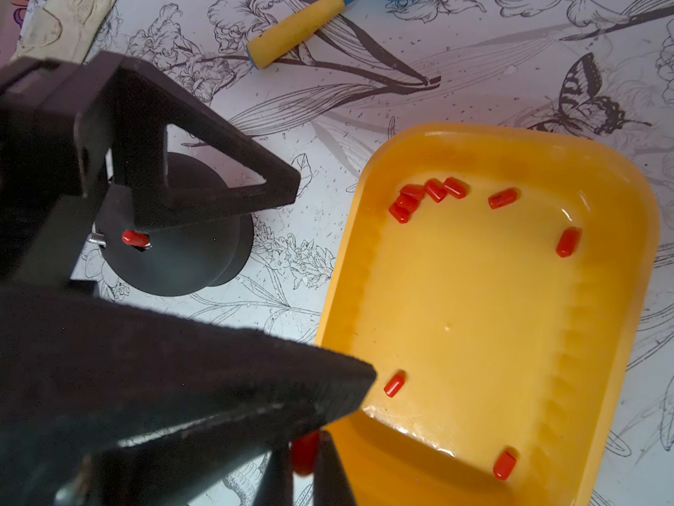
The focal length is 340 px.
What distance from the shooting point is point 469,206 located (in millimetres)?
283

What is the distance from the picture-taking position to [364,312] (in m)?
0.295

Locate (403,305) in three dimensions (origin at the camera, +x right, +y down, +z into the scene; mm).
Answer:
(54, 41, 288)

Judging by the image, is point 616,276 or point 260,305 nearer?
point 616,276

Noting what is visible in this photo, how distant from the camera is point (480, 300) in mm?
274

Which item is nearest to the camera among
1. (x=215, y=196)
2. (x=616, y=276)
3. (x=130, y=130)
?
(x=130, y=130)

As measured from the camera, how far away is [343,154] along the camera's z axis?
1.052ft

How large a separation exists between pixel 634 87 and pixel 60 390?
35.7cm

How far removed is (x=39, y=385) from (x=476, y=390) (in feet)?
0.925

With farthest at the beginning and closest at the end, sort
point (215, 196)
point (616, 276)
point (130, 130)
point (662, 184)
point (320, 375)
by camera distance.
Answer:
point (662, 184) → point (616, 276) → point (215, 196) → point (130, 130) → point (320, 375)

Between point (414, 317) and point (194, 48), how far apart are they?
37.0 centimetres

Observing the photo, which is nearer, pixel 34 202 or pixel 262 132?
pixel 34 202

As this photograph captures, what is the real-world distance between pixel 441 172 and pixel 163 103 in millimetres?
222

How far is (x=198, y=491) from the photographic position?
7.3 cm

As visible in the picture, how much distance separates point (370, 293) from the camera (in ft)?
0.969

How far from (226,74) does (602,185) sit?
349 mm

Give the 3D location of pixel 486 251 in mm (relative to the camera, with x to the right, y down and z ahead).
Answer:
(114, 0, 276)

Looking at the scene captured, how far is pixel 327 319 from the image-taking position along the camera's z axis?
0.239 m

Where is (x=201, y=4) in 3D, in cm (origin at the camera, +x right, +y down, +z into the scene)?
(-16.0, -27.2, 39.0)

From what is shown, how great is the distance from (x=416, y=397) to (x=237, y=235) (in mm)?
197

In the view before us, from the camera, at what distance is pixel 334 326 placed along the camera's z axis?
0.835 feet

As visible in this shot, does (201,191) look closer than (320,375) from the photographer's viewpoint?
No

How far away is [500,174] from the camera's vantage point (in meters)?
0.270
